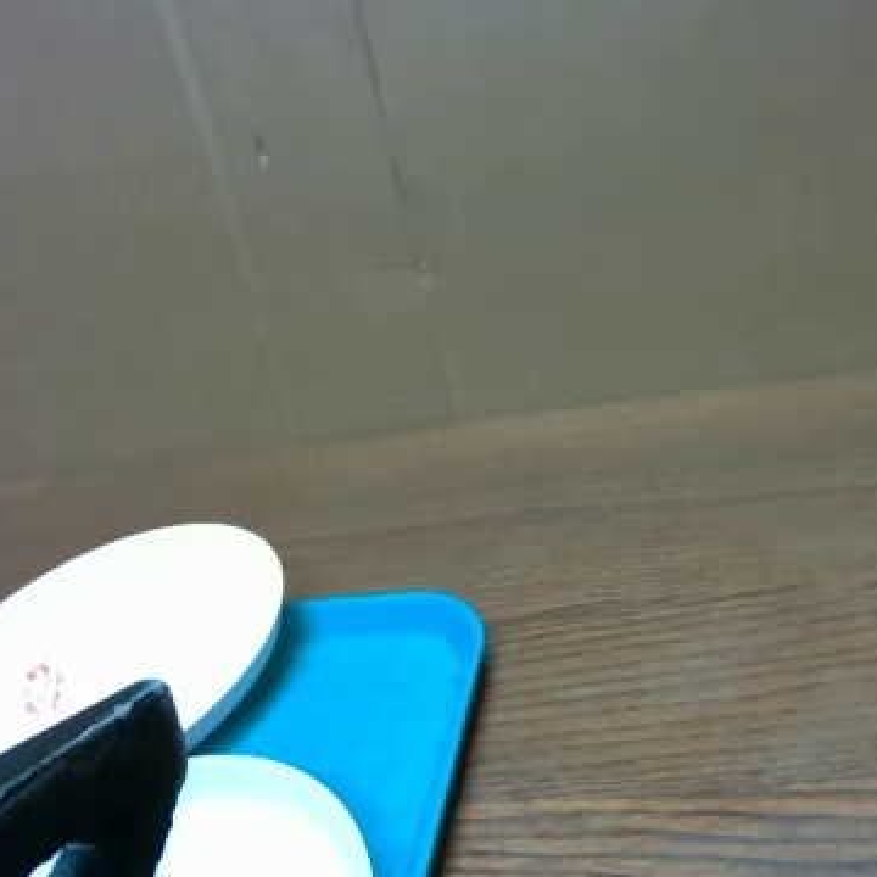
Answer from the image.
- axial distance tip to the tray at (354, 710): 8.1 in.
- the plate at (159, 610) forward separation from fingertips along the tool axis: 11.2 in.
- the plate at (159, 610) left or right of hand: Left.
- lateral move to align with the tray: 3.7 in left.
